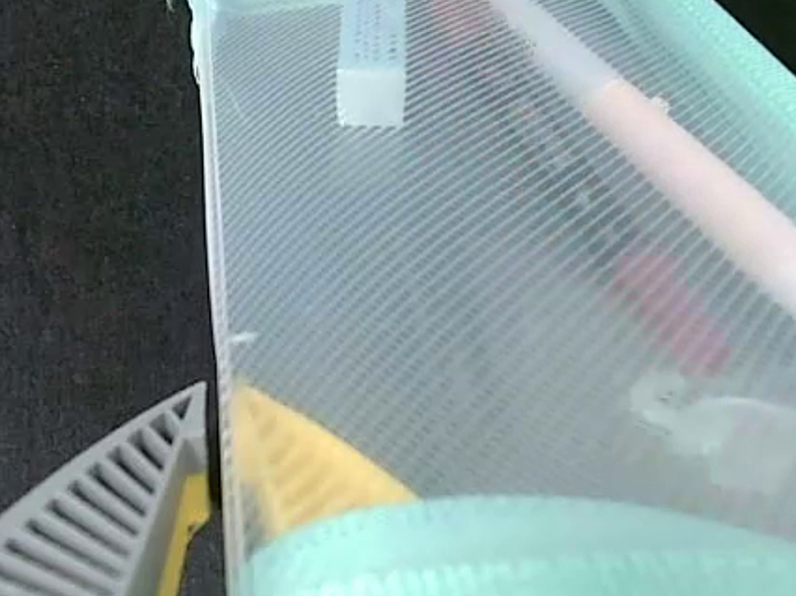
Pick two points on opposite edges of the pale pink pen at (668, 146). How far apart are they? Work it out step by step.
Real size ~ 1.4 cm
Edge pixels: (643, 174), (685, 129)
Apparent size = sqrt((685 - 643)**2 + (174 - 129)**2) = 62 px
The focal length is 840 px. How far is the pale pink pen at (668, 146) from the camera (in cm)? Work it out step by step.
Distance from the camera = focal length * real size / apparent size = 840 * 1.4 / 62 = 19.0 cm
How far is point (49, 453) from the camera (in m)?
0.270
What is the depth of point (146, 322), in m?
0.265
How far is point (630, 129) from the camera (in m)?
0.201
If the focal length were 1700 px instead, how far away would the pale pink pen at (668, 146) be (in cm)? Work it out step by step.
Distance from the camera = focal length * real size / apparent size = 1700 * 1.4 / 62 = 38.4 cm
